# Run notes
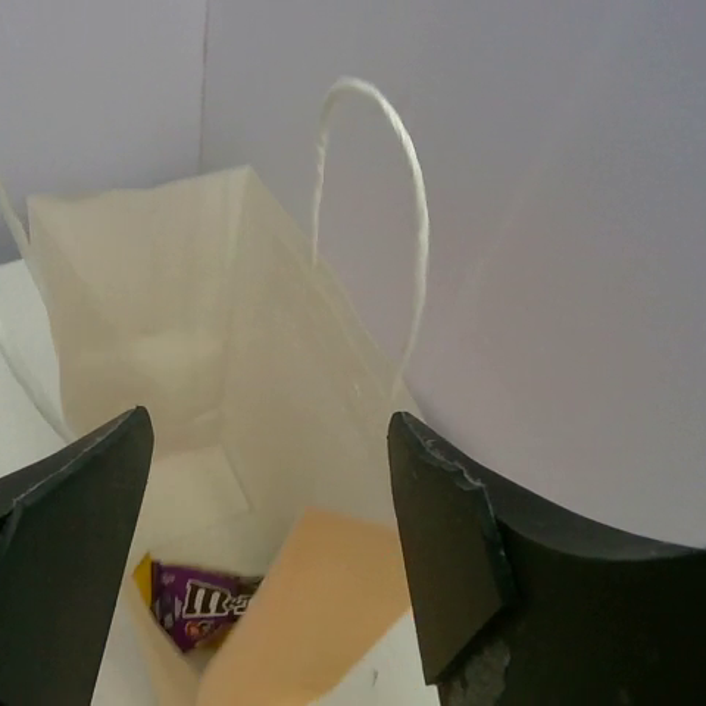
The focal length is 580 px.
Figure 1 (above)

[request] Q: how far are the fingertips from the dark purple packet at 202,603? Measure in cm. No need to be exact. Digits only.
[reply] 29
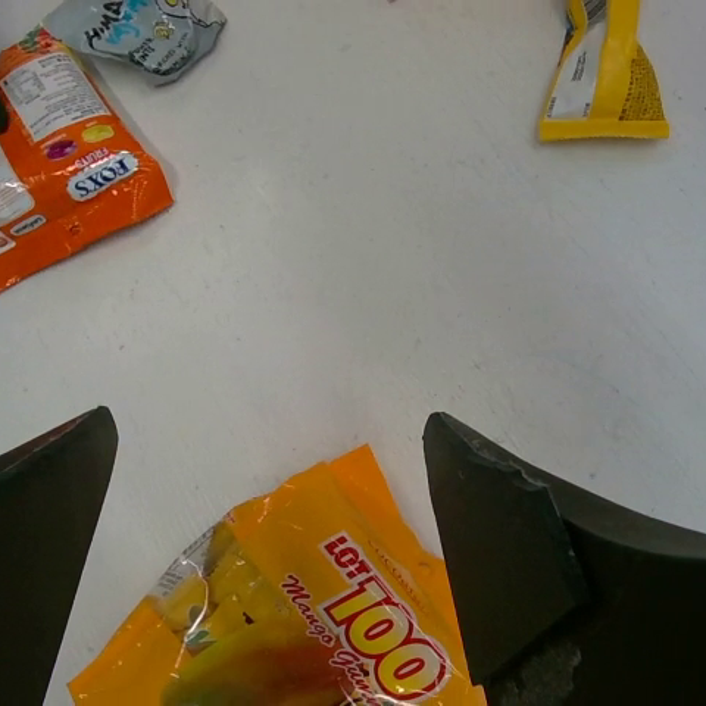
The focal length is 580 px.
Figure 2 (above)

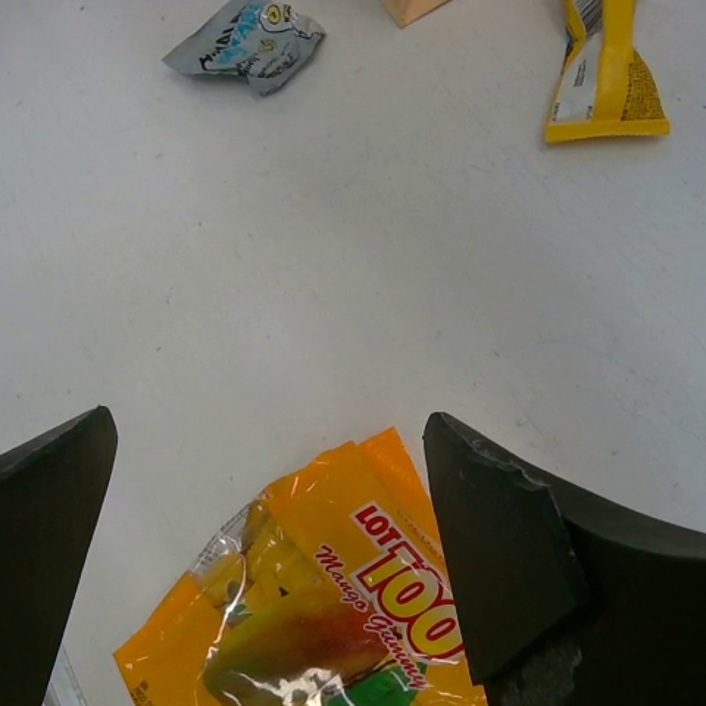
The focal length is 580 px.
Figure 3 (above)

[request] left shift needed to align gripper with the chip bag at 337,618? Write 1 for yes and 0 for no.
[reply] 0
